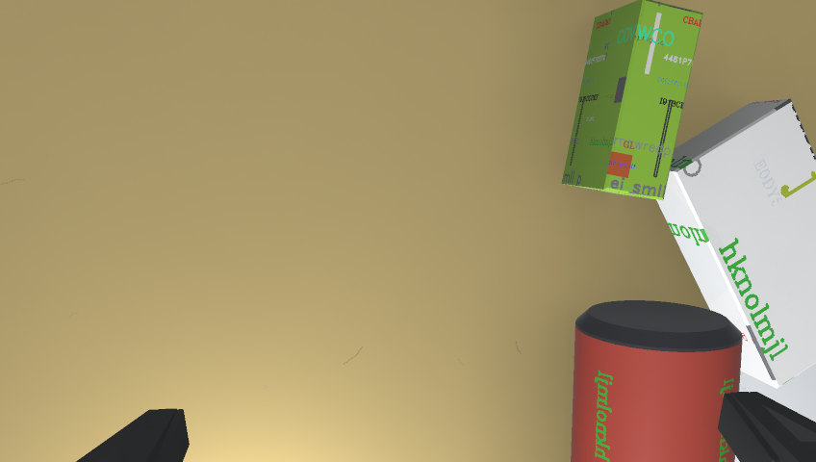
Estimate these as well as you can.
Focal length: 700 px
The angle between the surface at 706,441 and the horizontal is 9 degrees.
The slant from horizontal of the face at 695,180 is 0 degrees.
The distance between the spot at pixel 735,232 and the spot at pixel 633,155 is 5.3cm.
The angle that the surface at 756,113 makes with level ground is 89 degrees.
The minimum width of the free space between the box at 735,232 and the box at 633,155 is 0.7cm.
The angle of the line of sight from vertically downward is 12 degrees.
